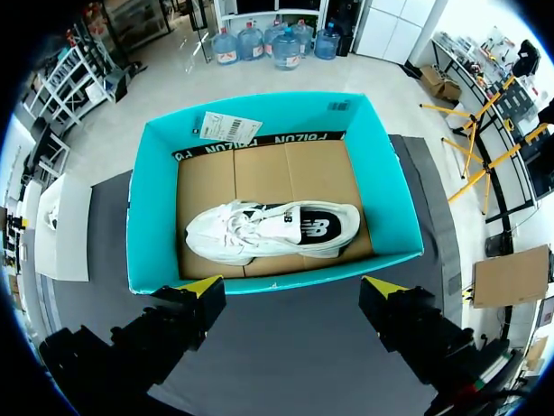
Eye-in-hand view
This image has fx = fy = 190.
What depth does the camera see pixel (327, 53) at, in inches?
63.9 in.

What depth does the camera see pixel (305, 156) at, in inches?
15.6 in.

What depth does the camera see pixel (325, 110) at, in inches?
12.2 in.

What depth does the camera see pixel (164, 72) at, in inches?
68.9 in.

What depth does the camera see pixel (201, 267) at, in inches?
13.2 in.

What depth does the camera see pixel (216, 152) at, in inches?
15.8 in.

